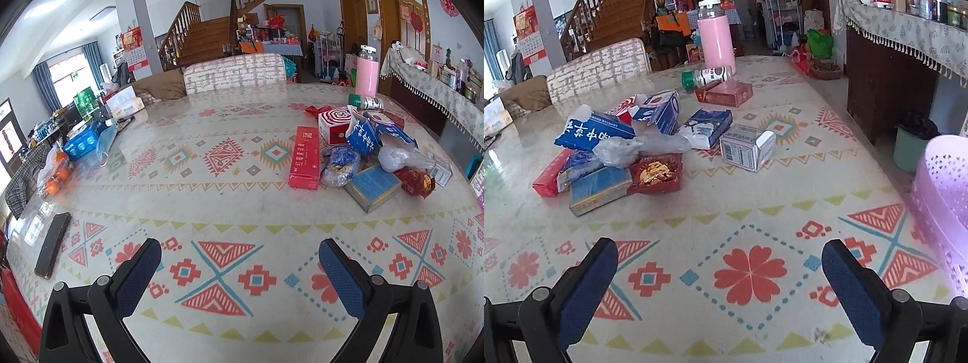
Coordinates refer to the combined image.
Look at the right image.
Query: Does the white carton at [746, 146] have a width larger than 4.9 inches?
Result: no
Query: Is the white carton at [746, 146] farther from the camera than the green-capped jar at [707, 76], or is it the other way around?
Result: green-capped jar
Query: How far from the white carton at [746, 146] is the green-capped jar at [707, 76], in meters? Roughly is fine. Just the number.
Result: 0.29
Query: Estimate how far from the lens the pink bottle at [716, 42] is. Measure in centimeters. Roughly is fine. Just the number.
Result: 50
